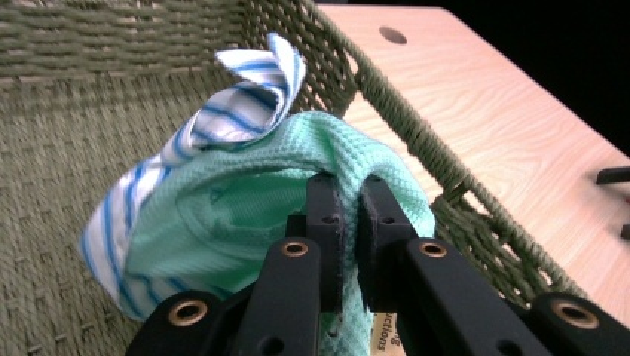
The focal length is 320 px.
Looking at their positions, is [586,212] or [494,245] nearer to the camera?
[494,245]

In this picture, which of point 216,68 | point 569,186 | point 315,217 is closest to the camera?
point 315,217

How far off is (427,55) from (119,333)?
0.515 metres

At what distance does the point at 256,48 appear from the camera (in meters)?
0.286

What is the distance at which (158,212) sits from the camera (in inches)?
4.48

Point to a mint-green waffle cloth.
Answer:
[245,200]

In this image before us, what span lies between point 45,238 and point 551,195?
0.483m

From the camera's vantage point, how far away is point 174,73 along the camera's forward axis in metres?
0.293

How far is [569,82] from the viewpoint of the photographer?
3.640 feet

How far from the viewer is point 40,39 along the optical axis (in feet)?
0.728

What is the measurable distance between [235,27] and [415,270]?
0.939 ft

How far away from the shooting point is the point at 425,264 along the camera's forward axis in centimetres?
6.6

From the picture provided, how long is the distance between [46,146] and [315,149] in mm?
213

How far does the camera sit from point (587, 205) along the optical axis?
1.300ft

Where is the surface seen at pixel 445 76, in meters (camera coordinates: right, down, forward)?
(0.194, -0.152, 0.480)

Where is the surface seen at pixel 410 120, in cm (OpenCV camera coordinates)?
(5.0, -3.0, 17.0)

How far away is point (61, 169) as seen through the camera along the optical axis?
0.689ft

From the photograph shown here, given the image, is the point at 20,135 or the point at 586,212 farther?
the point at 586,212

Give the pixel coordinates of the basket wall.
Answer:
(416, 126)
